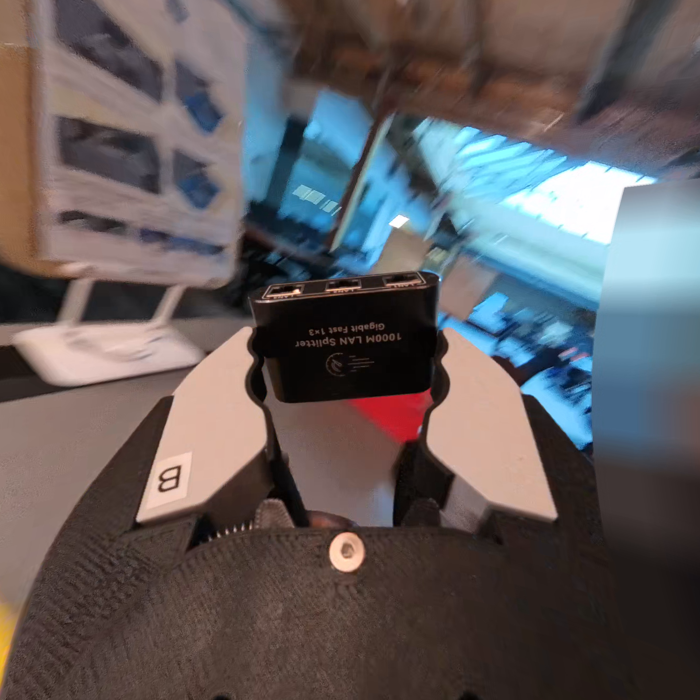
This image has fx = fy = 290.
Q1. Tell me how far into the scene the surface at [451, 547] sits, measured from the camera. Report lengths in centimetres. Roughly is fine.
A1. 5 centimetres

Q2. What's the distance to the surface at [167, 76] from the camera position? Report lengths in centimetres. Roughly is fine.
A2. 42 centimetres

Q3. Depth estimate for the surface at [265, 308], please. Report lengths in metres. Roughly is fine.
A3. 0.11 metres

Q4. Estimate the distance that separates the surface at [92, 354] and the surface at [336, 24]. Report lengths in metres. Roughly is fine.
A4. 5.77 metres

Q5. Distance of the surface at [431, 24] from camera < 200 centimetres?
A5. No

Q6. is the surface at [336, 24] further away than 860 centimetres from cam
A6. No

